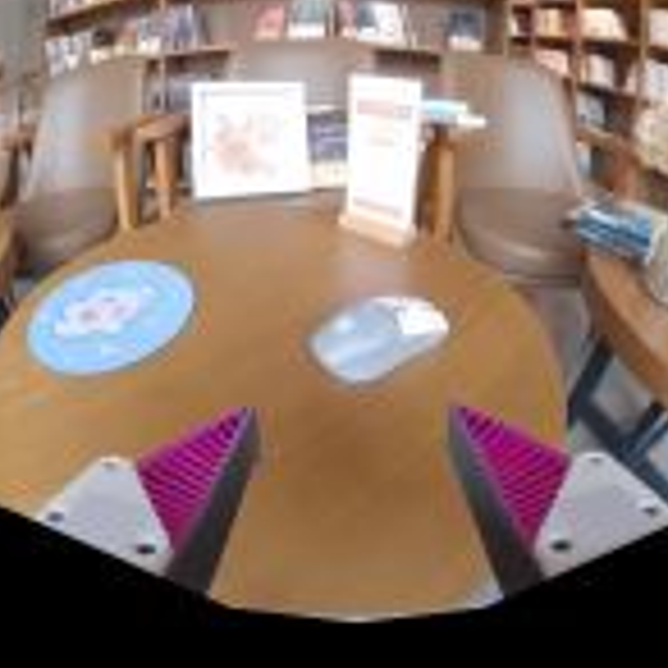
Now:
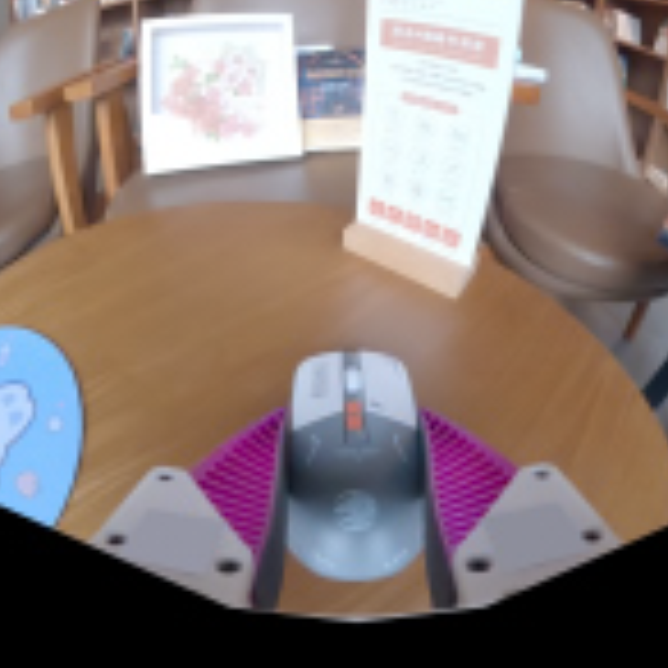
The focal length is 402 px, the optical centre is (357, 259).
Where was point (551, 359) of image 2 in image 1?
[454, 273]
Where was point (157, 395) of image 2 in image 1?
[238, 282]
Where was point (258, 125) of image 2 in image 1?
[279, 167]
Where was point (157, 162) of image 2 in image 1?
[205, 190]
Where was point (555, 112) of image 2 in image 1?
[511, 152]
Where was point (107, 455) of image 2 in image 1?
[210, 305]
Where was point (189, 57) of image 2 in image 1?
[227, 113]
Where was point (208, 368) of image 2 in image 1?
[266, 271]
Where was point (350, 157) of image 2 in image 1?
[346, 191]
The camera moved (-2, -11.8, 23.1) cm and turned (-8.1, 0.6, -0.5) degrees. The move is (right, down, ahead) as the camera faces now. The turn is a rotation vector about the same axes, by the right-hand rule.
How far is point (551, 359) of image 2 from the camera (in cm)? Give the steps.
In image 1: (454, 273)
Lens distortion: too large to triangulate
Estimated depth ≈ 24.8 cm
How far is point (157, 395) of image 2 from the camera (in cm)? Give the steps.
In image 1: (238, 282)
Lens distortion: too large to triangulate
Estimated depth ≈ 20.7 cm
